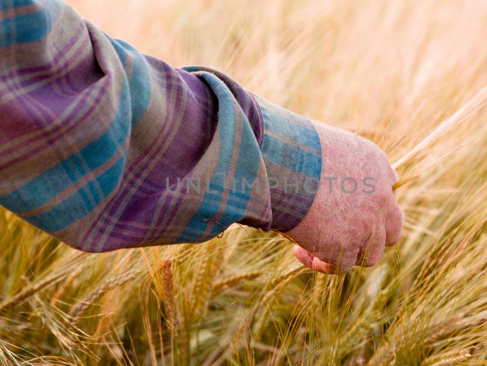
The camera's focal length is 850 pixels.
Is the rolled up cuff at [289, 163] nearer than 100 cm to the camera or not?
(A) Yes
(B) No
(A)
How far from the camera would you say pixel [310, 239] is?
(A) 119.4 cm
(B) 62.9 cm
(B)
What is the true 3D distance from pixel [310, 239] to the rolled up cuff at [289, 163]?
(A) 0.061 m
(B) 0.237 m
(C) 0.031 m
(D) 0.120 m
(A)
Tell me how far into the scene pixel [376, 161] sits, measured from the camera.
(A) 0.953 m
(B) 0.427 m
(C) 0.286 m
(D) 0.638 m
(D)
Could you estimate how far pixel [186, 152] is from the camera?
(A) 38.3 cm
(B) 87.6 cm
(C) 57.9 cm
(C)
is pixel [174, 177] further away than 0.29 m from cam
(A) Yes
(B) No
(A)
